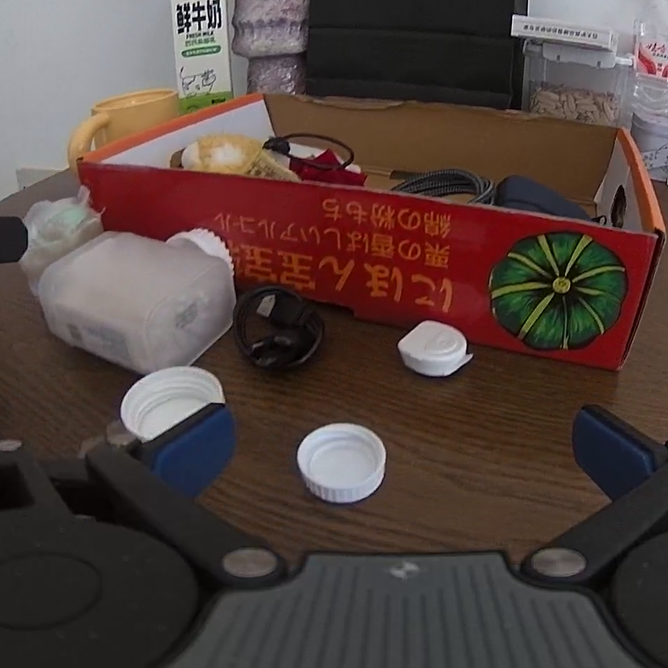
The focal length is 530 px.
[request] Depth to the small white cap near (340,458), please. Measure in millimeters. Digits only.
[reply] 174
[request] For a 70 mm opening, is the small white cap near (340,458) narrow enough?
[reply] yes
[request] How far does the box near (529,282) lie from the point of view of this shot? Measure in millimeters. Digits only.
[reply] 220
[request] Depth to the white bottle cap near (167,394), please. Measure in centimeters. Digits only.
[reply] 18.8
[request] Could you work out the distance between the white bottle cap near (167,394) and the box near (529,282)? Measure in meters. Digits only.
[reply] 0.155
